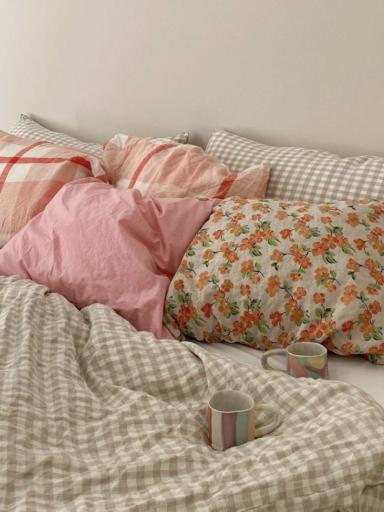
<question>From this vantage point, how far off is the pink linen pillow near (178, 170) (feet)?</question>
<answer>8.8 feet.</answer>
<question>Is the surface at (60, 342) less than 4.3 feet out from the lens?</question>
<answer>No.</answer>
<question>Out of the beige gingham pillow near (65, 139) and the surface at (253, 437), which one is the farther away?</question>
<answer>The beige gingham pillow near (65, 139).</answer>
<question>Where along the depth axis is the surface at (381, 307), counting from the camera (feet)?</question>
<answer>7.2 feet.</answer>
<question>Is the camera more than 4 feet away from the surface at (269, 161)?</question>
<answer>Yes.</answer>
